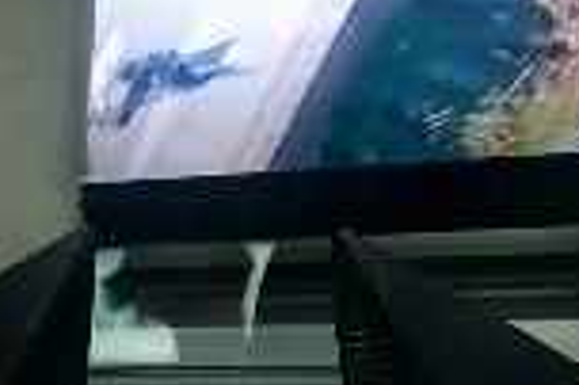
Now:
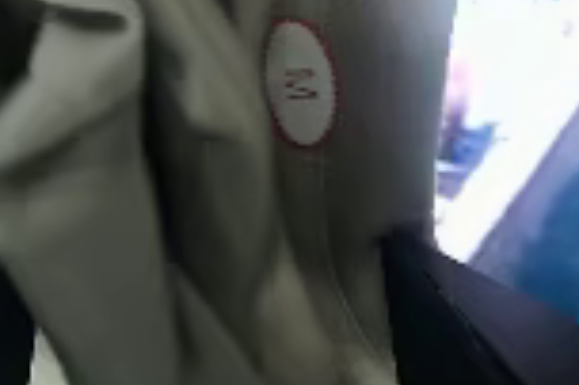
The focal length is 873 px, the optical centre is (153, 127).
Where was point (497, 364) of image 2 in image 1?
on the gripper
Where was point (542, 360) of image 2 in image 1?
on the gripper
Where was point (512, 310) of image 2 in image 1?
on the gripper
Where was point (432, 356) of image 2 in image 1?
on the gripper
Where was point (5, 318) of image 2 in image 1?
on the gripper
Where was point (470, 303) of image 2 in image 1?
on the gripper
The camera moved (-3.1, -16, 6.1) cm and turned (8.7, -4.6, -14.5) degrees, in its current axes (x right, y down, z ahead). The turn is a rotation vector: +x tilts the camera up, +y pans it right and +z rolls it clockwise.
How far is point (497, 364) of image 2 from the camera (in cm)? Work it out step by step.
Same point in image 1: it moves with the camera, so can't triangulate
Depth ≈ 11.6 cm
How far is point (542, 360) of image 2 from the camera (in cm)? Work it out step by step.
Same point in image 1: it moves with the camera, so can't triangulate
Depth ≈ 11.0 cm
